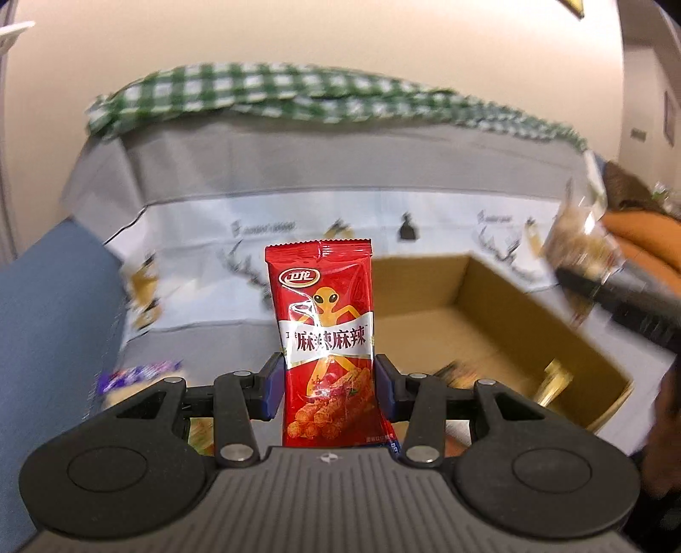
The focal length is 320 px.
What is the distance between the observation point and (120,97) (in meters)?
0.42

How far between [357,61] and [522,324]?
2.483 ft

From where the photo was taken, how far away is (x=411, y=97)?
651 mm

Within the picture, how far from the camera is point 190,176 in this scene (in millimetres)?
537

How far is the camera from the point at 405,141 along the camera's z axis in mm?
674

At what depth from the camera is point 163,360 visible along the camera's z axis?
0.40 metres

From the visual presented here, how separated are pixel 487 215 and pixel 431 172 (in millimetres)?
211

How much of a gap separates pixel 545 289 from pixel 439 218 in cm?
33.7

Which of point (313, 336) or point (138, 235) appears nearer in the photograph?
point (313, 336)

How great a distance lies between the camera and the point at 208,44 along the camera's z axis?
0.57 m

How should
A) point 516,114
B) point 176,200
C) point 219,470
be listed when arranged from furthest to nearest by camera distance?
point 516,114 > point 176,200 > point 219,470

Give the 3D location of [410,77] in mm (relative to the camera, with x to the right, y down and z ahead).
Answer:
(230, -603, 759)

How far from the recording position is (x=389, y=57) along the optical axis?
0.72 metres

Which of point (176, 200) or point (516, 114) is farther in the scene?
point (516, 114)

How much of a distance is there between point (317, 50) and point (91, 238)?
69.2 centimetres

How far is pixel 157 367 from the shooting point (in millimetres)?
356

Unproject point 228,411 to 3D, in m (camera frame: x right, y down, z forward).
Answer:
(-0.027, 0.034, 0.076)
